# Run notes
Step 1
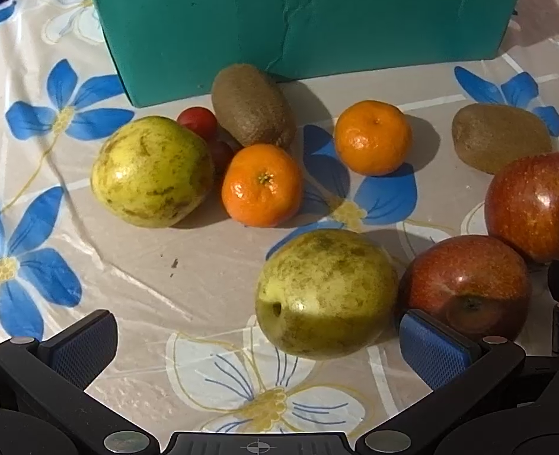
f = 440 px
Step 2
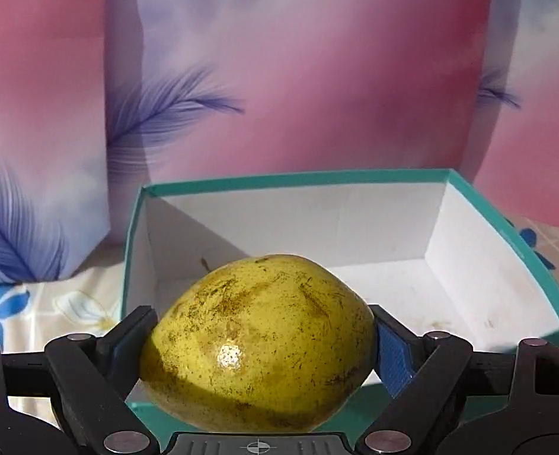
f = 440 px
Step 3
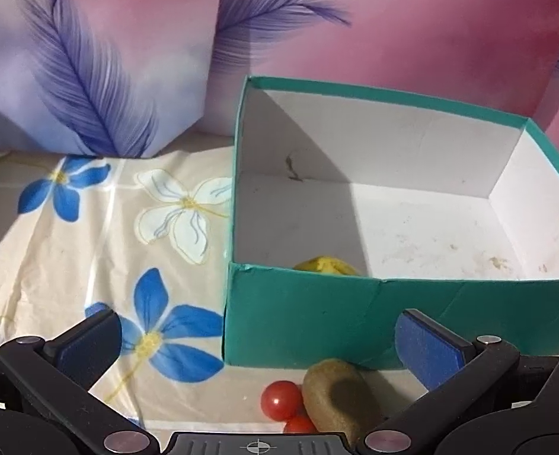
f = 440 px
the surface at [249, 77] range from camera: 35 centimeters
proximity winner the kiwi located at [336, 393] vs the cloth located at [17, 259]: The kiwi
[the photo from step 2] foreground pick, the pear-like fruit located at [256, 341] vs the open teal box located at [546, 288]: The pear-like fruit
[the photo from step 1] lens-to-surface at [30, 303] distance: 22 centimeters
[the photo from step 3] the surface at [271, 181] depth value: 42 centimeters
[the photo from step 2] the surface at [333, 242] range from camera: 41 centimeters
